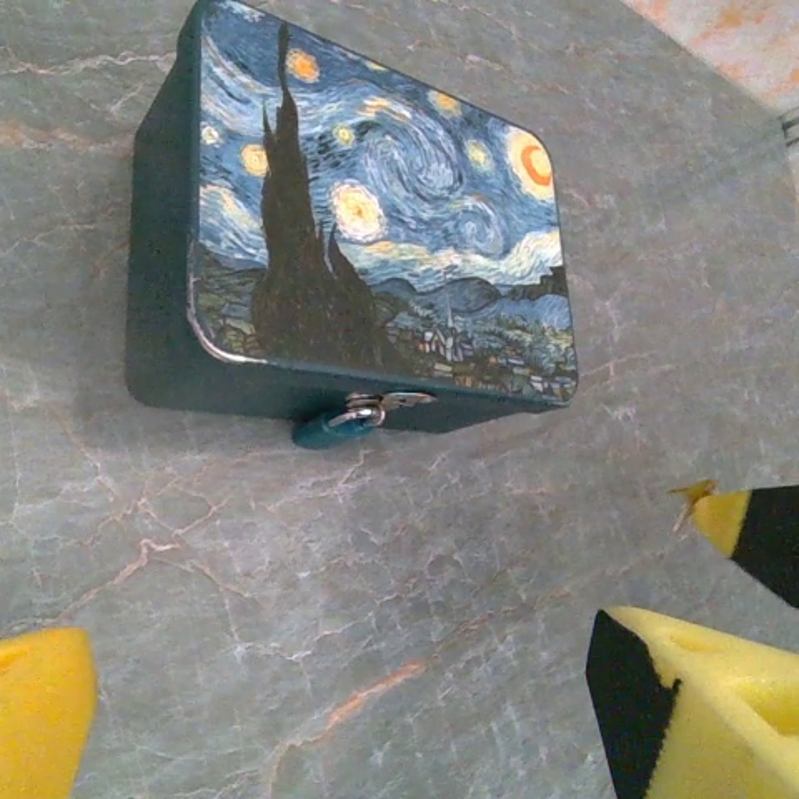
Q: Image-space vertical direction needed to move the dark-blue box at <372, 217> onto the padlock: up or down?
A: down
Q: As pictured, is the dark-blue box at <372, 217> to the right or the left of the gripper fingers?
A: right
